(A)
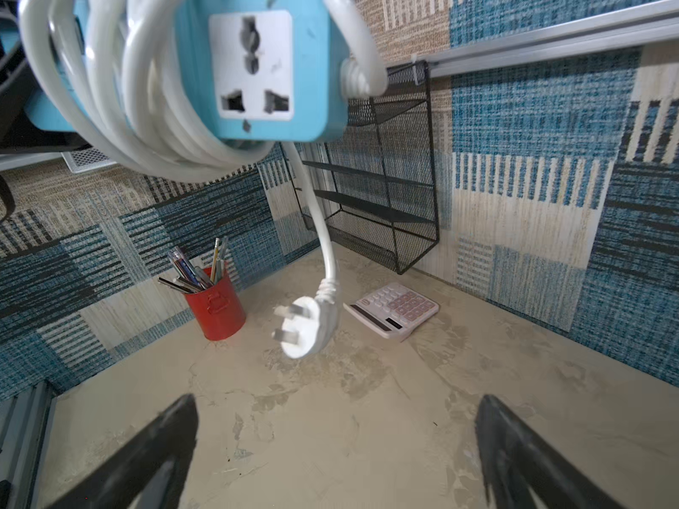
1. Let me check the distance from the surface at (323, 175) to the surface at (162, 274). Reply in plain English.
I'd say 47.0 cm.
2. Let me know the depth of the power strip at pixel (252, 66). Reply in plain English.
11.2 cm.
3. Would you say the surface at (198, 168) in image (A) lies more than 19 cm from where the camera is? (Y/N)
N.
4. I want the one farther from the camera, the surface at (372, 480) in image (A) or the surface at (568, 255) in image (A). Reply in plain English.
I think the surface at (568, 255) in image (A).
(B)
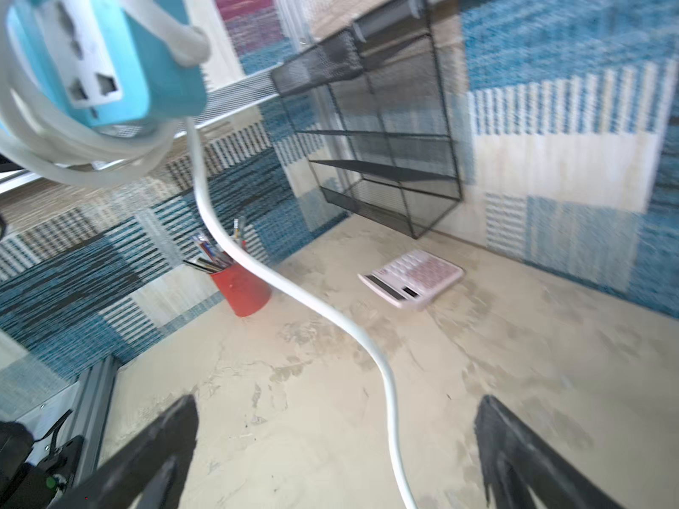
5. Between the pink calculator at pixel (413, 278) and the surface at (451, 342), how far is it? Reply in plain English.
~12.2 cm
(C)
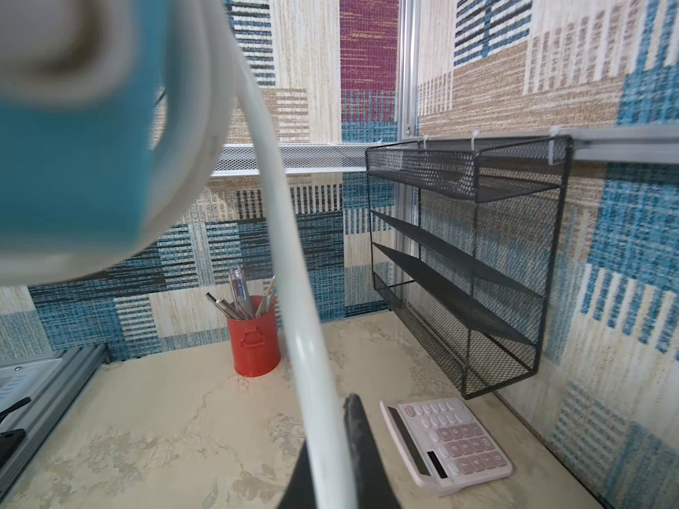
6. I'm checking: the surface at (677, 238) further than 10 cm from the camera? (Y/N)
Y.
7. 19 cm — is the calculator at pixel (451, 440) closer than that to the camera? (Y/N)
N.
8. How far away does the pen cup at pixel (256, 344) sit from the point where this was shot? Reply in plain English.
About 52.9 cm.
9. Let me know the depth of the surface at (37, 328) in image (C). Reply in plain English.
Its depth is about 61.6 cm.
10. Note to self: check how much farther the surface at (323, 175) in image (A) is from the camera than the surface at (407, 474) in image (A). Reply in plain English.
Roughly 46.7 cm.
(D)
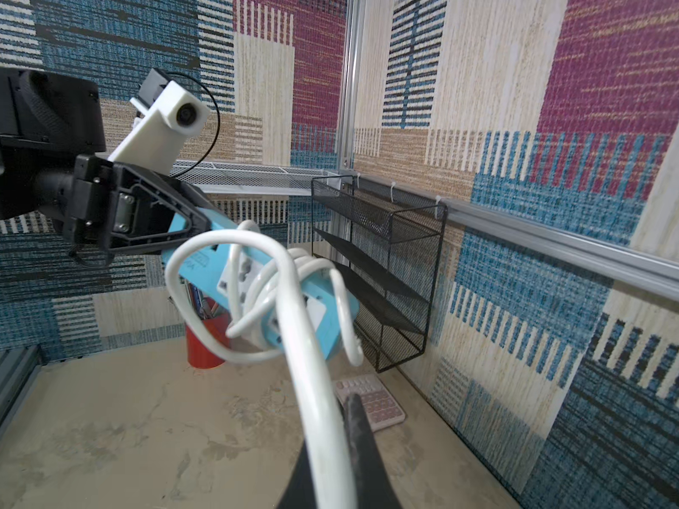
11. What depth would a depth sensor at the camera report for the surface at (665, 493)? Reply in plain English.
Around 32.1 cm.
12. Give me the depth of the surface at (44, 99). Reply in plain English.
Roughly 22.9 cm from the viewpoint.
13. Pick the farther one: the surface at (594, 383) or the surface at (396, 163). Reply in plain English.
Looks like the surface at (396, 163).
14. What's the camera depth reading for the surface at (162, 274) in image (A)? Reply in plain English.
Close to 68.1 cm.
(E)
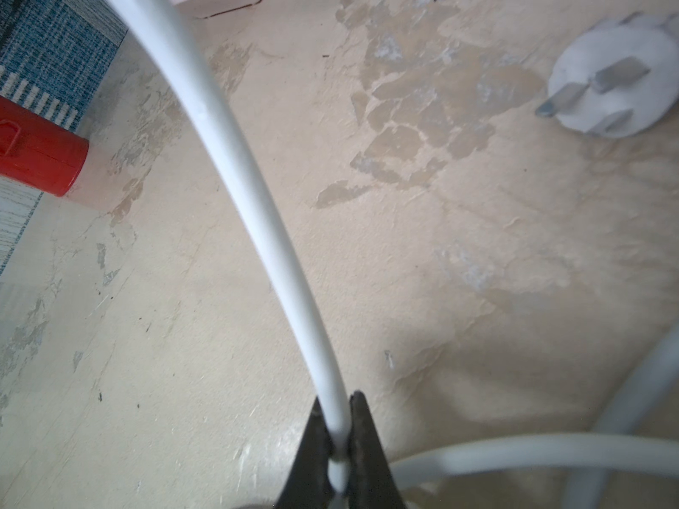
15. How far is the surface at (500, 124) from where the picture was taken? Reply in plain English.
The depth is 12.6 cm.
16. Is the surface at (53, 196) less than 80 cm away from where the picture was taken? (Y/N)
Y.
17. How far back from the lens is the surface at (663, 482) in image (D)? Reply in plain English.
The depth is 32.2 cm.
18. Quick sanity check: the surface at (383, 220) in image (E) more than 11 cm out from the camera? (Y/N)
Y.
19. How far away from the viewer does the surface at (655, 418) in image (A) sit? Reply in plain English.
That's 33.8 cm.
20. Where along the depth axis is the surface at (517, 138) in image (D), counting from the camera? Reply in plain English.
Depth: 41.5 cm.
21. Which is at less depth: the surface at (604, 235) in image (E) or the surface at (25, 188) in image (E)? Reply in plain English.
It's the surface at (604, 235) in image (E).
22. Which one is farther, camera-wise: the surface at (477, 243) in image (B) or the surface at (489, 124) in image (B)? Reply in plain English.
The surface at (477, 243) in image (B) is the more distant one.
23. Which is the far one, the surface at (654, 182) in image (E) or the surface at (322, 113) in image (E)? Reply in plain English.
It's the surface at (322, 113) in image (E).
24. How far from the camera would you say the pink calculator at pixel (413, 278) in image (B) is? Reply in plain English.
I'd say 49.4 cm.
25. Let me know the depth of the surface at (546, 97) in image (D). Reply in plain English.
Close to 37.6 cm.
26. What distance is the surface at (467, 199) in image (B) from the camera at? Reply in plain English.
It's roughly 52.6 cm from the lens.
